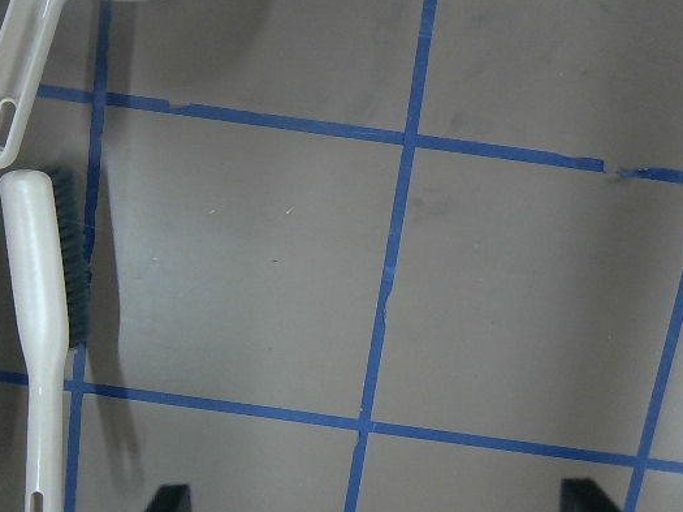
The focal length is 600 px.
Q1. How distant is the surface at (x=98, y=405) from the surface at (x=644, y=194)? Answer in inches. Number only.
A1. 19.0

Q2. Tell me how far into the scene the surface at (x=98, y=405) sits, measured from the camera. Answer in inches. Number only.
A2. 20.0

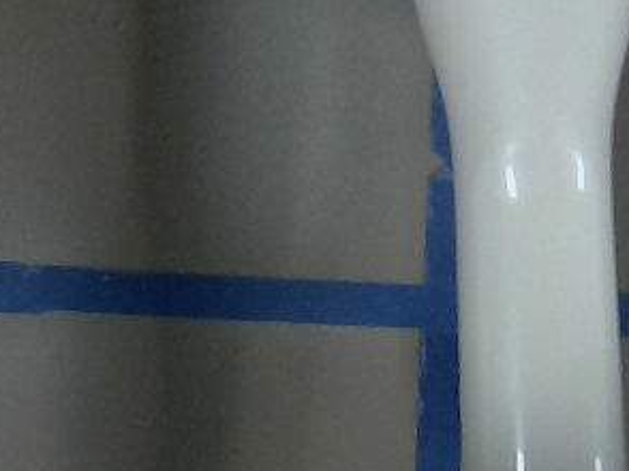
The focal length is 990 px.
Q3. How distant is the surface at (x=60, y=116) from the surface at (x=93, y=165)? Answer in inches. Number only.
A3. 0.5

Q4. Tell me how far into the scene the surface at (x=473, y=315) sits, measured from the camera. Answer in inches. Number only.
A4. 5.8

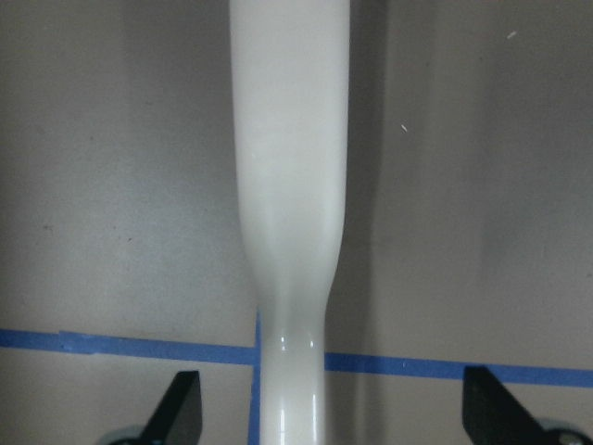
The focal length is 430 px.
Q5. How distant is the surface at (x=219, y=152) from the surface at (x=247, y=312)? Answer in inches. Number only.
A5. 3.1

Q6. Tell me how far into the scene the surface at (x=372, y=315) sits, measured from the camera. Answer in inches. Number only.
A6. 8.5

